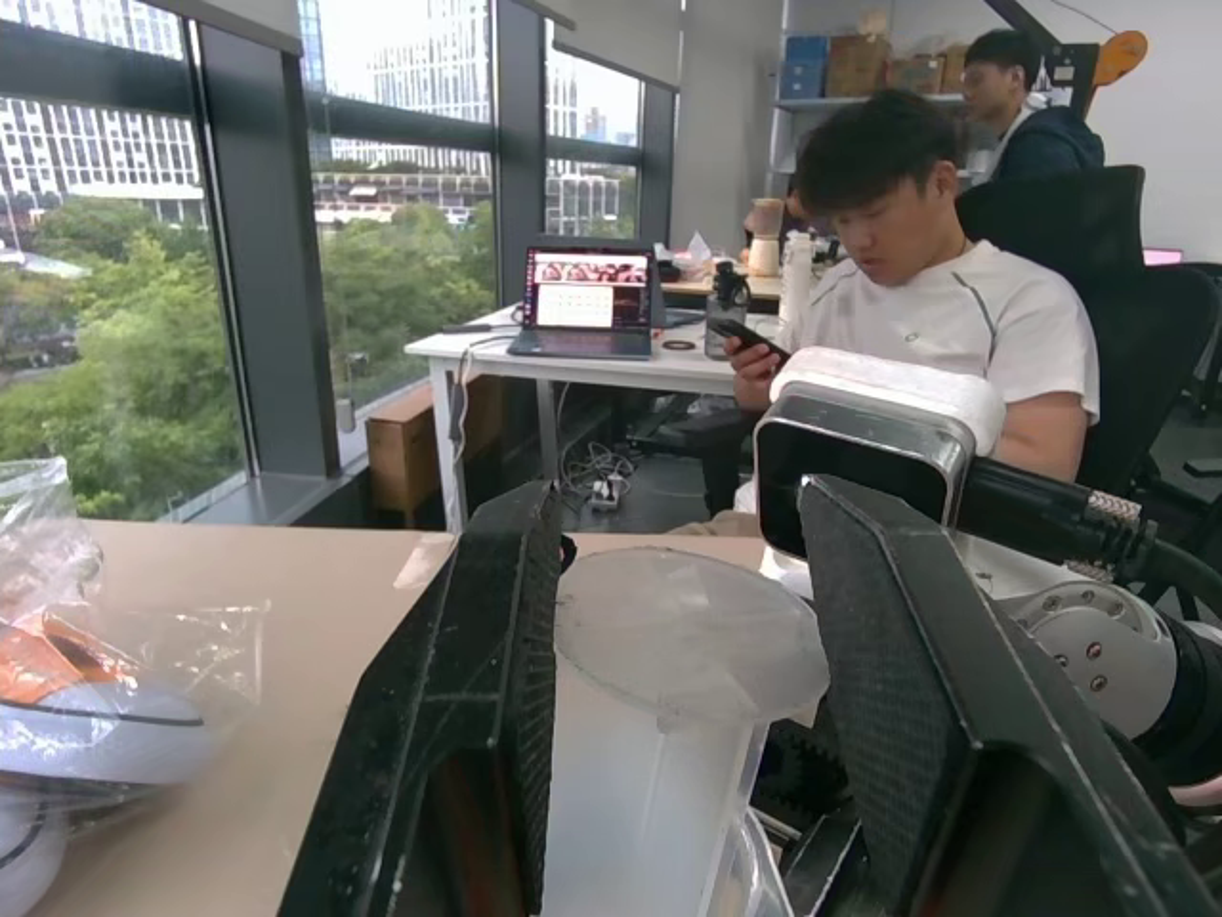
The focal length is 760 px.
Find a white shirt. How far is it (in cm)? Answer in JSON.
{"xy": [990, 316], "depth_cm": 98.6}
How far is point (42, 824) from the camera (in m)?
0.29
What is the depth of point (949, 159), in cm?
95.4
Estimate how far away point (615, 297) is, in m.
1.69
